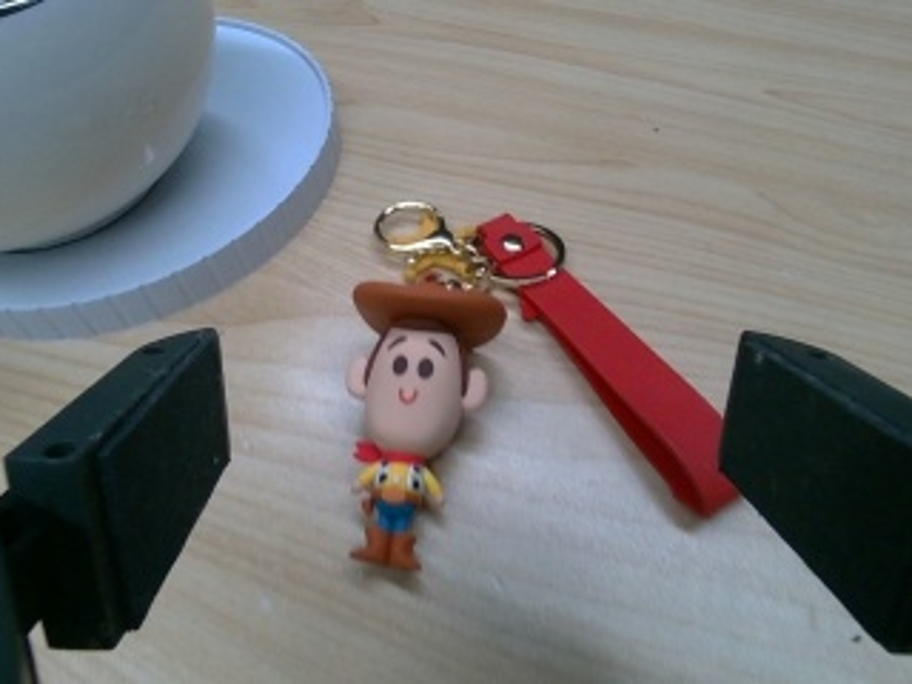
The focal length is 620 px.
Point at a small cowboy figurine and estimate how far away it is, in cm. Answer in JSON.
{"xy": [417, 383], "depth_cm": 14.8}
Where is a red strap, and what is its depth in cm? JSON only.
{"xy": [665, 417], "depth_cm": 15.1}
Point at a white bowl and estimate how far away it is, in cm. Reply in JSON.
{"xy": [9, 109], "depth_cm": 13.7}
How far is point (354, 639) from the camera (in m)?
0.138
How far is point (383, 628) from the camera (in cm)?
13.9
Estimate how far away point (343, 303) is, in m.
0.194
